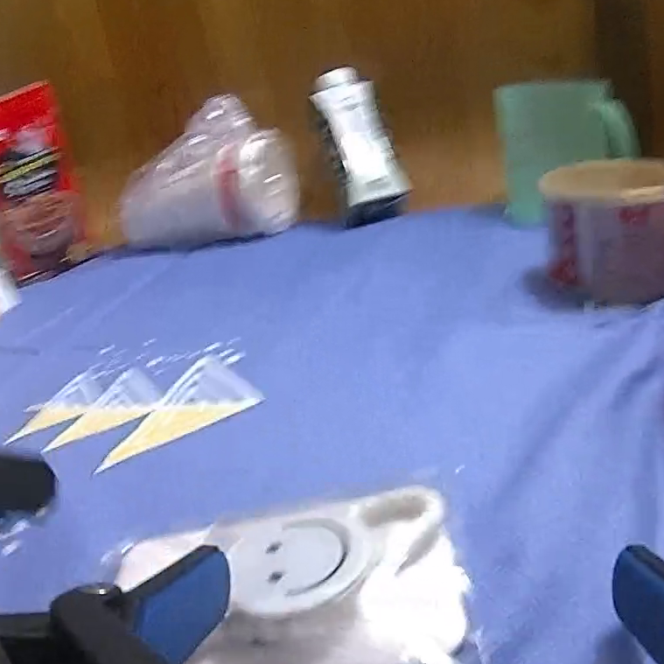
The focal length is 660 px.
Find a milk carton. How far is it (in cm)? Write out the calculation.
Position in the image: (359, 145)
Edge pixels: (327, 153), (388, 135)
Span in the image = √((388 − 327)² + (153 − 135)²) = 64 px
Actual span ≈ 5.1 cm
Depth = focal length × actual span ÷ span in the image = 660 × 5.1 ÷ 64 = 52.6 cm
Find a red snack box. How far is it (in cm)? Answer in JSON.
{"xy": [26, 180], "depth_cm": 51.3}
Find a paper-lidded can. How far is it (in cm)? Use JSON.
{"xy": [612, 241], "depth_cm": 28.8}
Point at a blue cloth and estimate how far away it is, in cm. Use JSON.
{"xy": [437, 364], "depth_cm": 27.9}
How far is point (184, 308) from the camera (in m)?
0.40
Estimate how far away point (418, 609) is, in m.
0.17
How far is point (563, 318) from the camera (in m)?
0.29
